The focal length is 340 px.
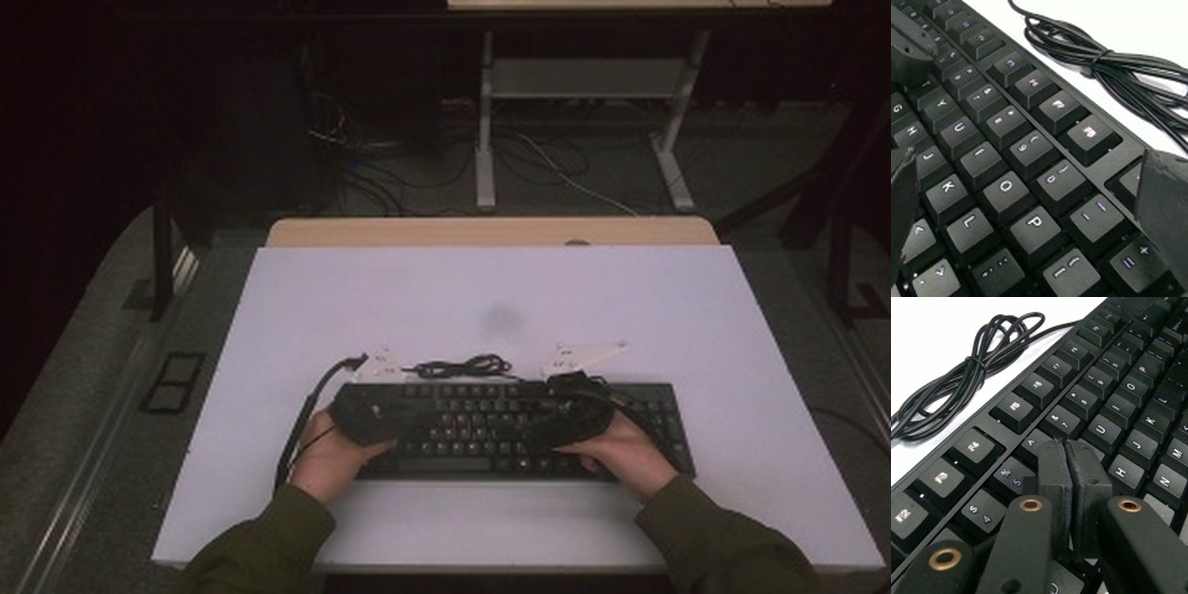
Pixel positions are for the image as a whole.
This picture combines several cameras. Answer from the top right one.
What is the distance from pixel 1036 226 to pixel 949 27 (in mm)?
138

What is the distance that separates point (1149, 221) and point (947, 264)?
0.222ft

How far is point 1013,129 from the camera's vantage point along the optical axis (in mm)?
144

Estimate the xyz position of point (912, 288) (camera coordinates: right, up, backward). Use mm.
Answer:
(-44, -49, -113)

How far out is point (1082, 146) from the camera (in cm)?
13.5

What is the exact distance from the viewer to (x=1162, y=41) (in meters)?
0.20

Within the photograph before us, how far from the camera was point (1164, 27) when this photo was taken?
0.20 metres

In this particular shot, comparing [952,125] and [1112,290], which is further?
[952,125]

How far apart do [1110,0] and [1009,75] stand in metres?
0.10

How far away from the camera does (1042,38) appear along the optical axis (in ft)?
0.64

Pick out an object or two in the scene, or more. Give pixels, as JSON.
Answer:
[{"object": "coiled cable", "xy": [1131, 73]}]

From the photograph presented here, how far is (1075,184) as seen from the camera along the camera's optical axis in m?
0.13

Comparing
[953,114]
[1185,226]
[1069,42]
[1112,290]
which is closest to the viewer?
[1185,226]

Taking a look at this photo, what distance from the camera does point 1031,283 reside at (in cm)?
11.0

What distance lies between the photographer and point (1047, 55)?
0.20 meters

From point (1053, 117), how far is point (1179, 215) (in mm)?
75

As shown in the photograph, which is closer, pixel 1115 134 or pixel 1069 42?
pixel 1115 134

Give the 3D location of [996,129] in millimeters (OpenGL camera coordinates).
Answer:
(-19, 8, -145)
